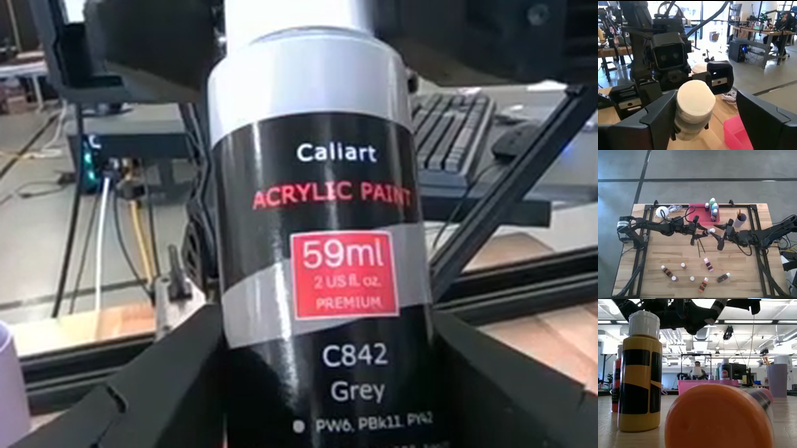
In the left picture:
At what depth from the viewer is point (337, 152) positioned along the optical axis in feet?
0.30

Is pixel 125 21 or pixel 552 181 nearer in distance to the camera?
pixel 125 21

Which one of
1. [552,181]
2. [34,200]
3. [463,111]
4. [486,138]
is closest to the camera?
[552,181]

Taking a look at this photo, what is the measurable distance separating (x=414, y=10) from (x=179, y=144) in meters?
0.86

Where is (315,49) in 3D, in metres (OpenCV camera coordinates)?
(0.002, -0.026, 0.095)

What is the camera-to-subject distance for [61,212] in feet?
12.48

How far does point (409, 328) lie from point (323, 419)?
0.02 metres

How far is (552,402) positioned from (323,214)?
37mm

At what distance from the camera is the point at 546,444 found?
67mm

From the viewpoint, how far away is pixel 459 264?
1.845 ft

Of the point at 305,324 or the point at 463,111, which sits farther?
the point at 463,111

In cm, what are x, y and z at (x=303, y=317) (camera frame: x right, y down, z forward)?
(0.1, 1.3, 8.7)

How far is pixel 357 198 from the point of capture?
0.09 m

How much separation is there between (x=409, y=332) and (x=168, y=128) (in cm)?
89.1

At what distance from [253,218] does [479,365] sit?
1.46 inches

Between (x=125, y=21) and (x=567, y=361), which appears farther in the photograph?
(x=567, y=361)

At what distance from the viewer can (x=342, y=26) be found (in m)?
0.10

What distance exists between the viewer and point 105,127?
994mm

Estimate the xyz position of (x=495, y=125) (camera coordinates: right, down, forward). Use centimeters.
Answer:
(30.5, -15.4, 99.4)

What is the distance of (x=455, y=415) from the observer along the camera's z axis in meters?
0.09

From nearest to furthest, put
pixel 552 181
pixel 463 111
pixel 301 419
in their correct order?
1. pixel 301 419
2. pixel 552 181
3. pixel 463 111

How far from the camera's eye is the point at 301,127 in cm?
9.2

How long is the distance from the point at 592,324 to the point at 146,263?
87.7 centimetres
